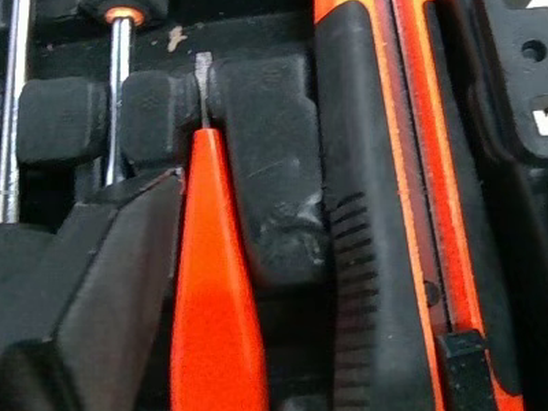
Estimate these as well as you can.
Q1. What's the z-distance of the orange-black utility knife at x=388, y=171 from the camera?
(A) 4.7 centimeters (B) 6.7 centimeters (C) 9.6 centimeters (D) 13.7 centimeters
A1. (C) 9.6 centimeters

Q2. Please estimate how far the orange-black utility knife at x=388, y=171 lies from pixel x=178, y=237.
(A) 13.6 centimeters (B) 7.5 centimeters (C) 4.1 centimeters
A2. (C) 4.1 centimeters

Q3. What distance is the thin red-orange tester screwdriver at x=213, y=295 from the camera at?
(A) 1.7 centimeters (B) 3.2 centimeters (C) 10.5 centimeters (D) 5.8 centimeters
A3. (C) 10.5 centimeters

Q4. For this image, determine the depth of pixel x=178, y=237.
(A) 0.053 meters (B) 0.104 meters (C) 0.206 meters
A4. (B) 0.104 meters

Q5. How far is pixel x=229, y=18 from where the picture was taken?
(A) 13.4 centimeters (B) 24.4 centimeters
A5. (A) 13.4 centimeters

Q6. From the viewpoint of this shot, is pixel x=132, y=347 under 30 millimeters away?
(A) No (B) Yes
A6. (A) No

